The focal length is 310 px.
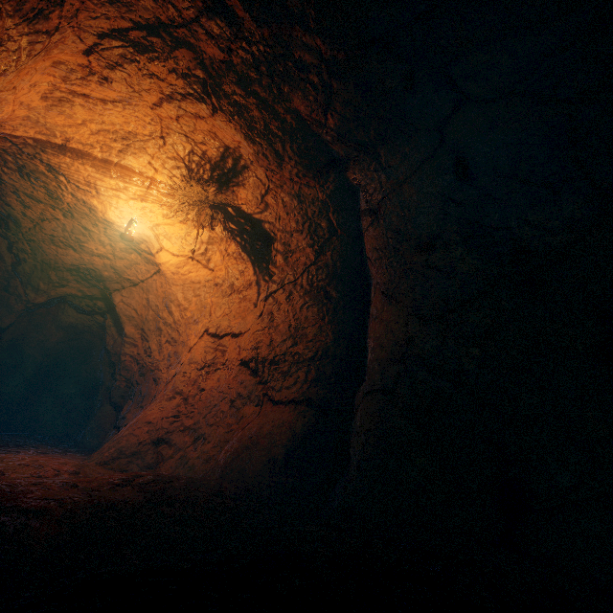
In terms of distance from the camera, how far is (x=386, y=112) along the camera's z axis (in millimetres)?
3885

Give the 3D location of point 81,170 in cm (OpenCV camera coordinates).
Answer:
(-414, -252, 565)

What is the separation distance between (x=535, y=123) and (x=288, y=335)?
404 cm

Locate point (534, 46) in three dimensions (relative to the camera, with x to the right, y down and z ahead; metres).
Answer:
(2.44, -2.78, 3.28)

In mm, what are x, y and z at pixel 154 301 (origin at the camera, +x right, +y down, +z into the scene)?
(-3833, -133, 7738)

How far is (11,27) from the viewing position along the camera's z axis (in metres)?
2.70

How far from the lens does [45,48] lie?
3250 millimetres

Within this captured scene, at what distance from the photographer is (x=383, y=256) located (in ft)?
14.6

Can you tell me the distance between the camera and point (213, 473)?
146 inches

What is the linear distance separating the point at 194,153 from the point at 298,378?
4182mm

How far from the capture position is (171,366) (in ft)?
22.4

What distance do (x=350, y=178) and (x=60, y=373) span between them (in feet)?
30.7

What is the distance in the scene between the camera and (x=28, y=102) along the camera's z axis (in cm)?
440

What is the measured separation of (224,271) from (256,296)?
47.9 inches

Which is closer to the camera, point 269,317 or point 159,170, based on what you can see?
point 269,317

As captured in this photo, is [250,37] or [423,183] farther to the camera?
[423,183]

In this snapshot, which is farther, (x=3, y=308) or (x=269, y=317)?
(x=3, y=308)

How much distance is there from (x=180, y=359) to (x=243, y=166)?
4079 millimetres

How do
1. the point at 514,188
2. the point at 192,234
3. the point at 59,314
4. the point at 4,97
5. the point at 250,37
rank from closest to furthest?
the point at 250,37 < the point at 514,188 < the point at 4,97 < the point at 192,234 < the point at 59,314

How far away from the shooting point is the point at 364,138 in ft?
13.7

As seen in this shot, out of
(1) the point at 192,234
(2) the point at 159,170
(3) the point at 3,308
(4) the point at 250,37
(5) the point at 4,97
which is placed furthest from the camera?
(3) the point at 3,308

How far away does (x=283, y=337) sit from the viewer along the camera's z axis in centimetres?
477

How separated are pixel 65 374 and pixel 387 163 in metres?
9.92
